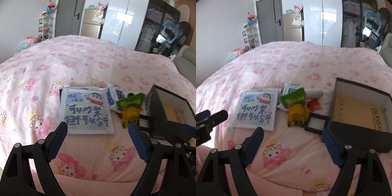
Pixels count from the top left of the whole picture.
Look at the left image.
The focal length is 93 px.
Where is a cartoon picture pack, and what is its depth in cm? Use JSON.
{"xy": [86, 112], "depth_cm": 29.2}
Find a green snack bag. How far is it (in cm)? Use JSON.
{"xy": [130, 101], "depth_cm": 31.2}
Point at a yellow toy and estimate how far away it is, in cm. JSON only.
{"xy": [130, 115], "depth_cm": 30.2}
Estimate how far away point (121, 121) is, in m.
0.322
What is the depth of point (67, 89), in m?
0.331
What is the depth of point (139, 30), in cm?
138.5
